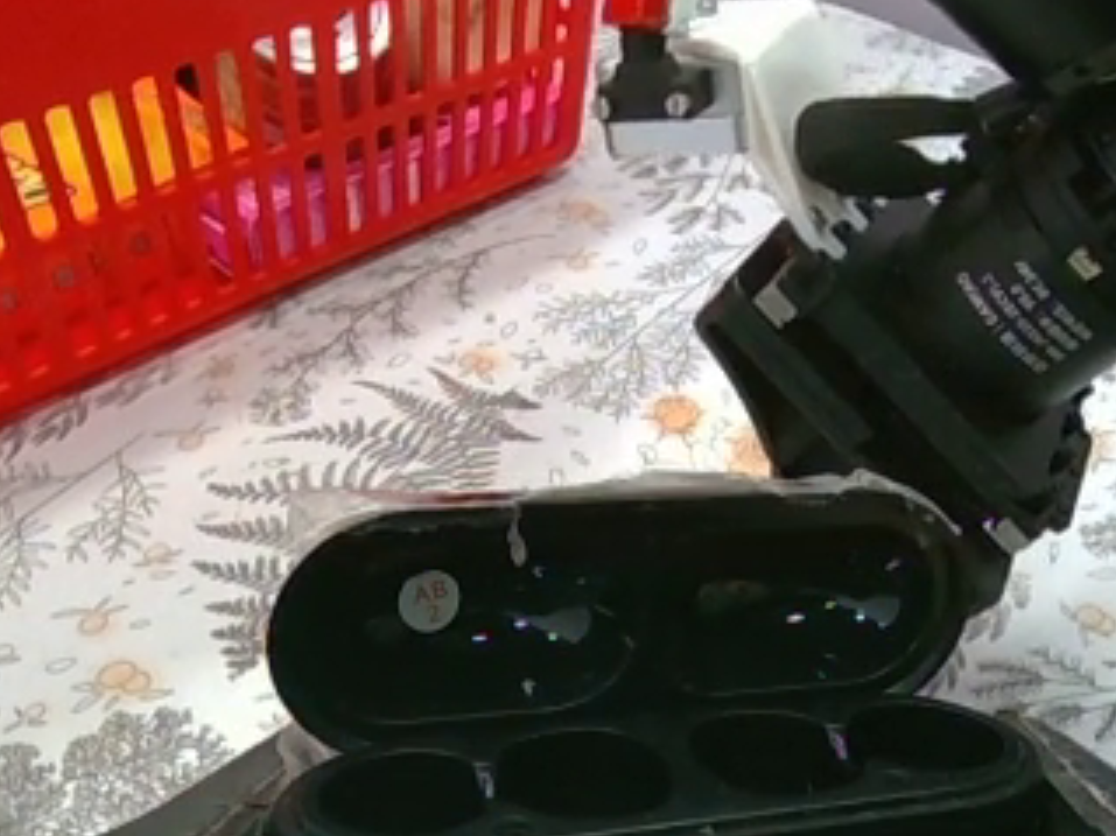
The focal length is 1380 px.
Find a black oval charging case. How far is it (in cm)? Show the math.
Location: (641, 809)
Endpoints: (269, 819), (1009, 728)
Size in pixels = sqrt((1009 - 269)**2 + (819 - 728)**2) = 746 px
Actual size ~ 6.6 cm
Depth = focal length * actual size / size in pixels = 1380 * 6.6 / 746 = 12.2 cm
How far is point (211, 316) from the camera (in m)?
0.522
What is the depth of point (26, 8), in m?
0.400
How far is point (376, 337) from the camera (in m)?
0.533
